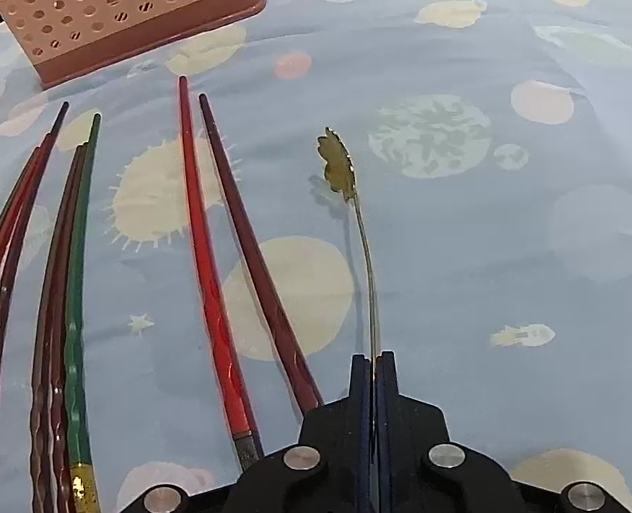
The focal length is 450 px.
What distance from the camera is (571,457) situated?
108 mm

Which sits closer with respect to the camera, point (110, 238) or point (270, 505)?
point (270, 505)

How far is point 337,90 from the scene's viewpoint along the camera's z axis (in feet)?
0.688

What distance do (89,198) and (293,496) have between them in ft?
0.637

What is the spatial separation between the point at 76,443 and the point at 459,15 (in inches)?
11.23

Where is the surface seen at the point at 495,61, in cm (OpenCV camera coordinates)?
(8.8, -10.0, 19.9)

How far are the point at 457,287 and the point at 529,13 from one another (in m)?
0.190

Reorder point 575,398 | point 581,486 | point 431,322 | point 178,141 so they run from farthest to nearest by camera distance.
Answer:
point 178,141
point 431,322
point 575,398
point 581,486

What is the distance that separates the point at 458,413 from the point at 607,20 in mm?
255

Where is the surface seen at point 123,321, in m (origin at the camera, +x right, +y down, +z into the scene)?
(-0.078, 0.026, 0.169)

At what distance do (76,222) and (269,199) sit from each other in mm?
102

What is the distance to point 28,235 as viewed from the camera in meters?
0.208

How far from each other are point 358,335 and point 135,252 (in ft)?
0.343

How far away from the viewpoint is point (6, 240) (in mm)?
211

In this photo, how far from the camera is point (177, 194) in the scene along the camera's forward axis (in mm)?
198

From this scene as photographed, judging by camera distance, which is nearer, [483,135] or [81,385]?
[81,385]

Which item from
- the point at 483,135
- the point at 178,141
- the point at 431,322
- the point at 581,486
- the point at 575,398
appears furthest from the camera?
the point at 178,141

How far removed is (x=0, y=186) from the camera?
0.778 feet

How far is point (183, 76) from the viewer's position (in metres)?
0.244

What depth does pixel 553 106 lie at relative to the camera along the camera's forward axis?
0.177 m

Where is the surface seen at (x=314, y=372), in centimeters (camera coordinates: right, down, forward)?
(-0.1, 3.8, 14.3)

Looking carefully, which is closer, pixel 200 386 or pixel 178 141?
pixel 200 386

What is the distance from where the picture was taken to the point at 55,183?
0.734ft
